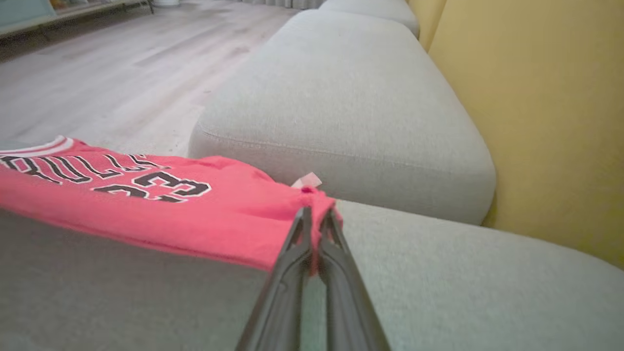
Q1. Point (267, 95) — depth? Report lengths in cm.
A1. 43.9

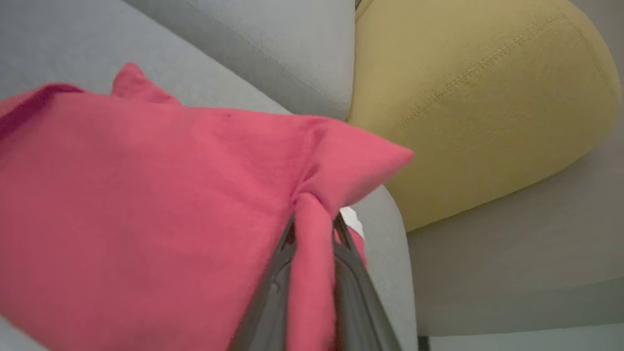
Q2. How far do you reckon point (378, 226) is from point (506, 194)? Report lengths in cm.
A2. 30.1

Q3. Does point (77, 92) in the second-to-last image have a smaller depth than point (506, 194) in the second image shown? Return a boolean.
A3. False

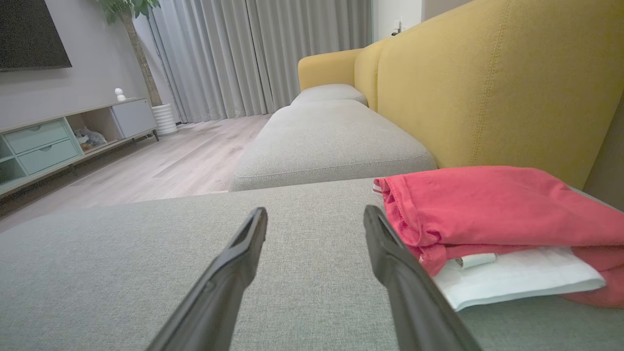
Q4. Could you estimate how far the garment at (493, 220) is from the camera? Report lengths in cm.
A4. 18.9

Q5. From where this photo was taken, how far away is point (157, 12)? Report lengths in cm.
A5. 308.3

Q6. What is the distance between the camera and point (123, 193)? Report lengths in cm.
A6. 149.8

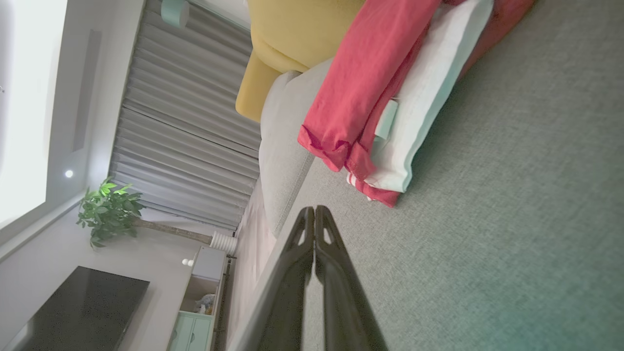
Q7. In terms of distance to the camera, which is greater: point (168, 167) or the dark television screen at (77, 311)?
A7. point (168, 167)

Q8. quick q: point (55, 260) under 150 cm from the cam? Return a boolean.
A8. False

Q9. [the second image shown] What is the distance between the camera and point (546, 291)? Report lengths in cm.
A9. 38.5

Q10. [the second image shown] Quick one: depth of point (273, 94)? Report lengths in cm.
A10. 43.6

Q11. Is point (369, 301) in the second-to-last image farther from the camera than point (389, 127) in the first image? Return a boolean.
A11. False

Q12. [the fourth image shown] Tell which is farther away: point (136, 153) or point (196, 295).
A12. point (136, 153)

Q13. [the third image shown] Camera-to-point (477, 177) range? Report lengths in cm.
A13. 23.6

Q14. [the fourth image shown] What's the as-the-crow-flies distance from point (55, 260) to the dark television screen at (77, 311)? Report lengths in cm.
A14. 77.9

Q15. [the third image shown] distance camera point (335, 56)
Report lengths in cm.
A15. 252.6

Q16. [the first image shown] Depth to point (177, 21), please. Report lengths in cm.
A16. 205.4

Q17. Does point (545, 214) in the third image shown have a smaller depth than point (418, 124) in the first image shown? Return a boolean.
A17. True

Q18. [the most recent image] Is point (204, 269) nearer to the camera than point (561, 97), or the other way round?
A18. point (561, 97)

